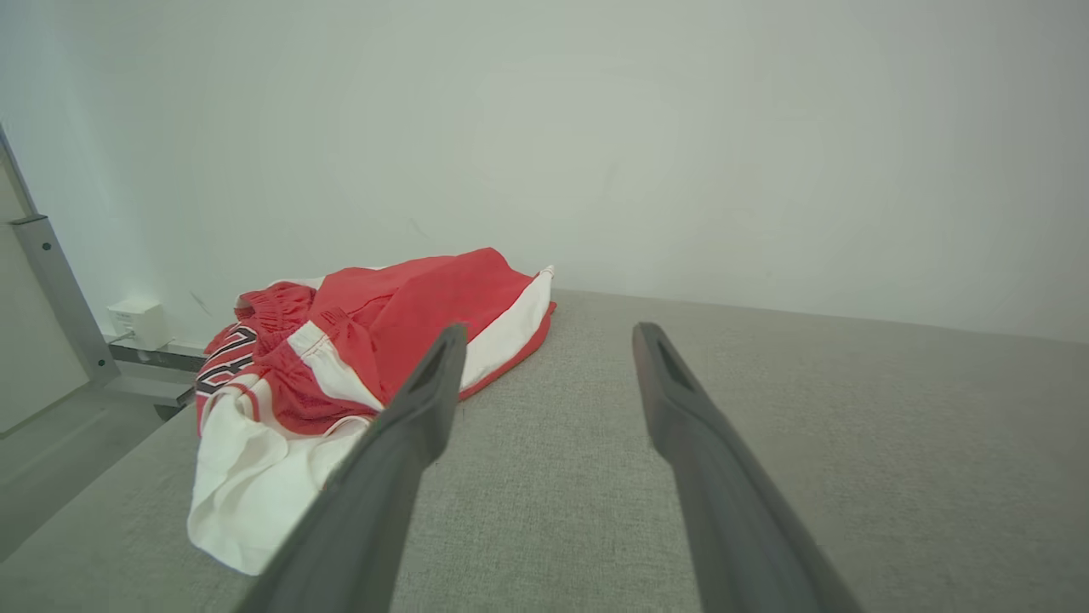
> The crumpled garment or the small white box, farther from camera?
small white box
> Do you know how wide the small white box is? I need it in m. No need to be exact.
0.10
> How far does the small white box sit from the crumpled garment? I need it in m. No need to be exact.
0.88
